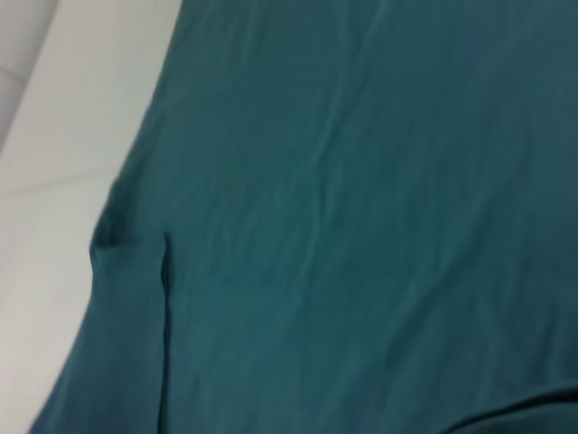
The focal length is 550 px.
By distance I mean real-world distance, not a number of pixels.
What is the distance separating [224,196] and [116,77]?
1.099 ft

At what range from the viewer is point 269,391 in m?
0.373

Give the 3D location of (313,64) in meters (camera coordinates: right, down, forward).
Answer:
(0.017, -0.137, 0.490)

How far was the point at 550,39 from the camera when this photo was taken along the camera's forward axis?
0.356m

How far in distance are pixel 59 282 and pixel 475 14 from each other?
18.97 inches

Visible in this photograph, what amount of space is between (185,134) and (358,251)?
0.887 ft

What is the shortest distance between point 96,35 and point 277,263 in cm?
58.1

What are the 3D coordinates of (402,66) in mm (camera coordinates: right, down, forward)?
(83, -118, 425)

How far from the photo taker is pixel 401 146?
15.42 inches

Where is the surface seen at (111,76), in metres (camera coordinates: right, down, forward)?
(-0.242, -0.189, 0.732)

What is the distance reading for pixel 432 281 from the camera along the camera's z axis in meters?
0.334

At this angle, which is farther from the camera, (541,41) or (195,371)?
(195,371)

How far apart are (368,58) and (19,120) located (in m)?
0.638

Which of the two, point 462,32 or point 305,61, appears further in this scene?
point 305,61

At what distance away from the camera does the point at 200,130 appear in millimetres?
554

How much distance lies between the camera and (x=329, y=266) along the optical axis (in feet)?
1.263

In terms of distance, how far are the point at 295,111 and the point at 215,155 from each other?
0.308 feet

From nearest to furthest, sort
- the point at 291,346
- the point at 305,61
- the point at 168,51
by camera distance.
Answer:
the point at 291,346, the point at 305,61, the point at 168,51

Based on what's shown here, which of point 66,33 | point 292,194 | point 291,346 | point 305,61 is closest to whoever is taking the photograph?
point 291,346

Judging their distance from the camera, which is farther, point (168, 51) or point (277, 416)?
point (168, 51)

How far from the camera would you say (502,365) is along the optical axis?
0.291 meters

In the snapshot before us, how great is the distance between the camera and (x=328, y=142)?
0.438 m

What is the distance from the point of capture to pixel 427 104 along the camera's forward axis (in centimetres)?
39.4
